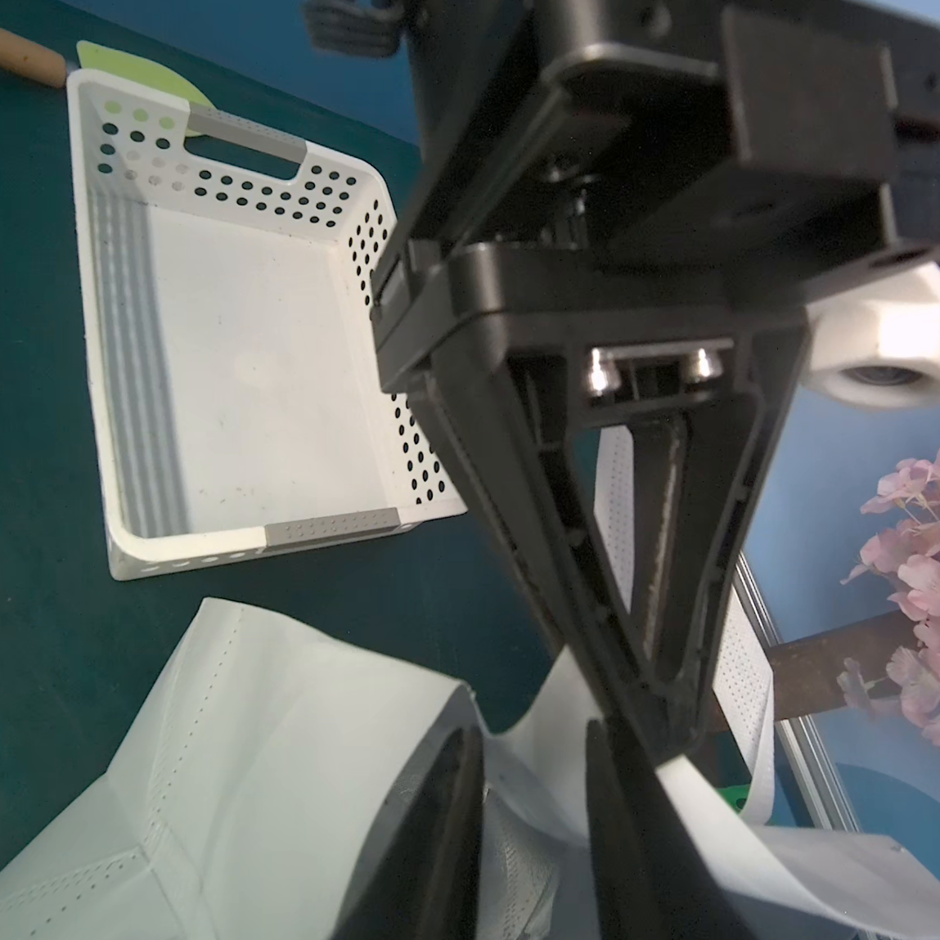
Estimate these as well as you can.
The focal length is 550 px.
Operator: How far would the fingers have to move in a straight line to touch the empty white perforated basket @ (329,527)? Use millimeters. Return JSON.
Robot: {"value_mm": 257}
